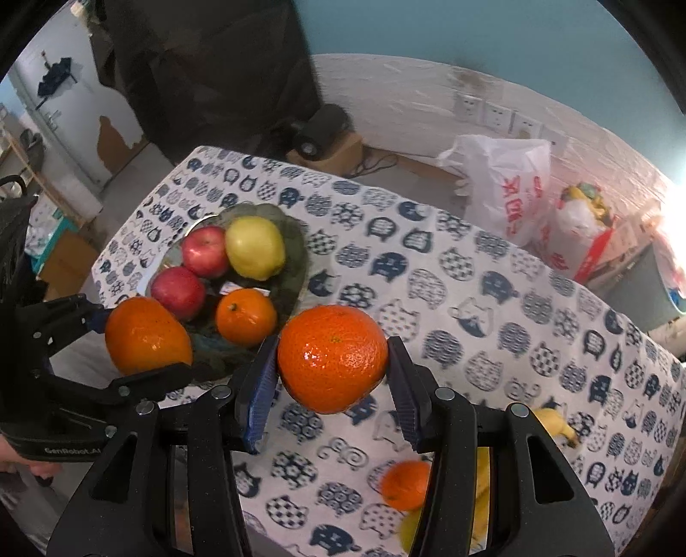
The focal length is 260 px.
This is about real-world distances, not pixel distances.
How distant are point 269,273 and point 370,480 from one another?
0.808ft

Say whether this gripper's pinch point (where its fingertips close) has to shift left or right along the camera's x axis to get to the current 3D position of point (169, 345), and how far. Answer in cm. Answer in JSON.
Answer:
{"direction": "left", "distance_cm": 9.7}

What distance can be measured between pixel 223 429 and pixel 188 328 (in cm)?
30.1

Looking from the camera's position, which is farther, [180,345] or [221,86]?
[221,86]

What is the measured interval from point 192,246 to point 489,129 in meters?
0.770

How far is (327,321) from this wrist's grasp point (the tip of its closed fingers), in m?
0.033

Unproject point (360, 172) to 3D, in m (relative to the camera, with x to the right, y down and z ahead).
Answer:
(0.105, -0.380, 0.909)

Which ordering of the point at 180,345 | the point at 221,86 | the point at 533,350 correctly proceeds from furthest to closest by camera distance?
the point at 221,86 → the point at 533,350 → the point at 180,345

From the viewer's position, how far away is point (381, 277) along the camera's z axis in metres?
0.268

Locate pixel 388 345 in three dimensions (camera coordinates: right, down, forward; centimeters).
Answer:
(2.4, 2.9, 10.6)

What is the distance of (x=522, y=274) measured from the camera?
23.8 centimetres

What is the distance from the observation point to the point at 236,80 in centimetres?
56.0

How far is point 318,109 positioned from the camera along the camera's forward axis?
85.5 centimetres

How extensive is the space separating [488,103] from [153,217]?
2.822ft

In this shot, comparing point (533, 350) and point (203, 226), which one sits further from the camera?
point (203, 226)

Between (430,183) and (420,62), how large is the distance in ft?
1.368

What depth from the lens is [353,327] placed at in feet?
0.327

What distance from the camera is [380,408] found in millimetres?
214

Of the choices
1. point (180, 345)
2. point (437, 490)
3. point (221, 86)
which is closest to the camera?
point (437, 490)

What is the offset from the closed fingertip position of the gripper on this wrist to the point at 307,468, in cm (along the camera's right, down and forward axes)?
(-2.3, 13.8, 6.4)

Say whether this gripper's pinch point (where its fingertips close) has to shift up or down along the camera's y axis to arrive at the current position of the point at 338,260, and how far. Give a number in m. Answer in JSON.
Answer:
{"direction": "up", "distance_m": 0.056}

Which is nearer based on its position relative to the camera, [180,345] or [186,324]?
[180,345]

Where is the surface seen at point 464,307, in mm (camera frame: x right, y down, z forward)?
(136, 31, 244)

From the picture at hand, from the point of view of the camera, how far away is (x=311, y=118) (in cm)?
80.5

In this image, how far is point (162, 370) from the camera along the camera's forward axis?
121mm

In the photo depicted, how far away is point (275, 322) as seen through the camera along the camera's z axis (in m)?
0.267

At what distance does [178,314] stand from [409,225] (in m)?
0.296
